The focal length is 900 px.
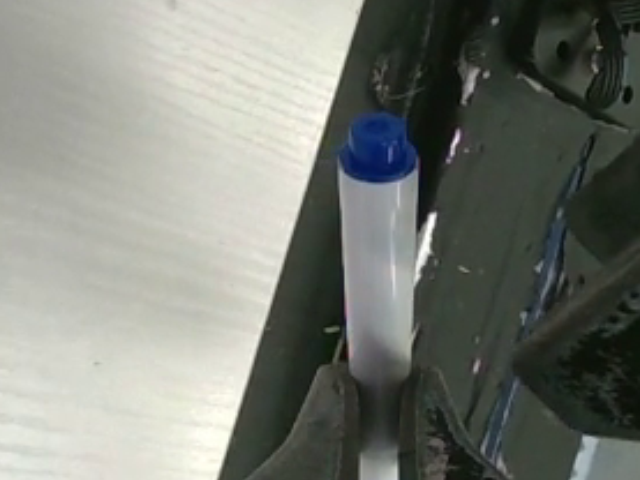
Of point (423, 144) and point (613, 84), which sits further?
point (613, 84)

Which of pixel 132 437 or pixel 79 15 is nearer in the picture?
pixel 79 15

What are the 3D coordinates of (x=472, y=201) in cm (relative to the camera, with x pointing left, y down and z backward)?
(-4.7, -1.2, -27.6)

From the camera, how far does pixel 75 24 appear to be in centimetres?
19.2

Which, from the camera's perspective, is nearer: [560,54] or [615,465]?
[560,54]

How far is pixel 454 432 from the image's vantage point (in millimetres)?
107

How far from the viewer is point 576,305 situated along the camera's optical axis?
3.55 inches

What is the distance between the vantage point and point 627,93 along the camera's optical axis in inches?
11.98

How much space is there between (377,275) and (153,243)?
0.108 meters

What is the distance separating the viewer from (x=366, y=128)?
0.353ft

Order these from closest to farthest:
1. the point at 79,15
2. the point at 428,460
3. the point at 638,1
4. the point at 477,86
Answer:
the point at 428,460 < the point at 79,15 < the point at 477,86 < the point at 638,1

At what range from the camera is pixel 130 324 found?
0.703 ft

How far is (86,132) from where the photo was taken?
0.198 m

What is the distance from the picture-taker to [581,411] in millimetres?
96

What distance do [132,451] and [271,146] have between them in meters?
0.082

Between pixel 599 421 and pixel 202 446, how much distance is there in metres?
0.155

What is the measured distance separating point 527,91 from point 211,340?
5.04 inches

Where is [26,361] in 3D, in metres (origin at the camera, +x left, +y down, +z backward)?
(0.063, 0.026, -0.200)

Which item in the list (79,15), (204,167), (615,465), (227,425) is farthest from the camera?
(615,465)

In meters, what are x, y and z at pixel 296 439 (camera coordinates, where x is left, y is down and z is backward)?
(0.003, 0.024, -0.107)

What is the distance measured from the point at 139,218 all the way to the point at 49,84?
0.119 ft

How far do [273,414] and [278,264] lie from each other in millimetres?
45

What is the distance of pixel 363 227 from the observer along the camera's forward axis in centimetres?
11.2
